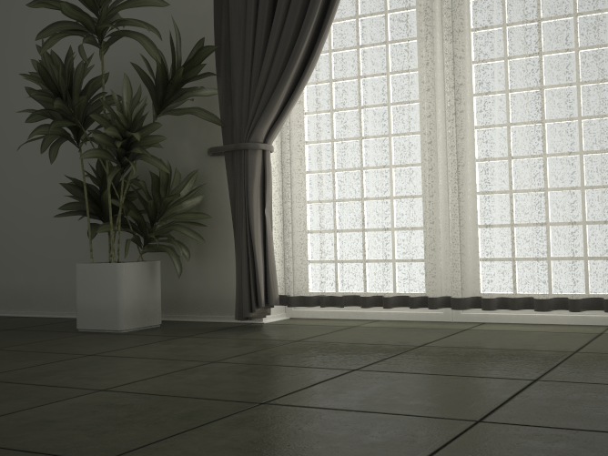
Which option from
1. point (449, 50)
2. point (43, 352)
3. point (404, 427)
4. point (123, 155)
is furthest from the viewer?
point (123, 155)

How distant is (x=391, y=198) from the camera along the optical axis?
396cm

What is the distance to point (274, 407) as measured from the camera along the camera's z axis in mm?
2184

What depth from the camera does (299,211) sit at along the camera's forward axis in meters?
4.23

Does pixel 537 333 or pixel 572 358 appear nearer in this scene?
pixel 572 358

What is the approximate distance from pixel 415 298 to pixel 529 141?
3.03 feet

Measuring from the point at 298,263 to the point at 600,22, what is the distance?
1881 mm

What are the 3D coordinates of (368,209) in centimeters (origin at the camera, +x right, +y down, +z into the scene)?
(32, -9, 400)

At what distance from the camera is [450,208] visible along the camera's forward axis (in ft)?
12.4

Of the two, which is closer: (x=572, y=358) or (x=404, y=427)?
(x=404, y=427)

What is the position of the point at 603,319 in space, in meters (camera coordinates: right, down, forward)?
(1.41, 0.43, 3.76)

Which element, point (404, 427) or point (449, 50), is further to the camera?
point (449, 50)

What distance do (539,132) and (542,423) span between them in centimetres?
195

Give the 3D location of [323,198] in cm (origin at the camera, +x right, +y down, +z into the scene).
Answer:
(10, -15, 414)

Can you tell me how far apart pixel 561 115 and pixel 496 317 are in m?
1.07

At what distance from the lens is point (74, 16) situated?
12.8 ft

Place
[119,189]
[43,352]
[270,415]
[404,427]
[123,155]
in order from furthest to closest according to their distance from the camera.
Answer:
[119,189] > [123,155] > [43,352] > [270,415] > [404,427]

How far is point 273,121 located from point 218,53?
551 millimetres

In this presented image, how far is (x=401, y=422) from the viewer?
76.8 inches

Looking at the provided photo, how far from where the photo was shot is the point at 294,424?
197 cm

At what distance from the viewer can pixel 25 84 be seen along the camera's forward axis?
5.32 metres

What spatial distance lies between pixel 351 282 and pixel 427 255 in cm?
43

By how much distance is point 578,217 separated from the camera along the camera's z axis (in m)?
3.49
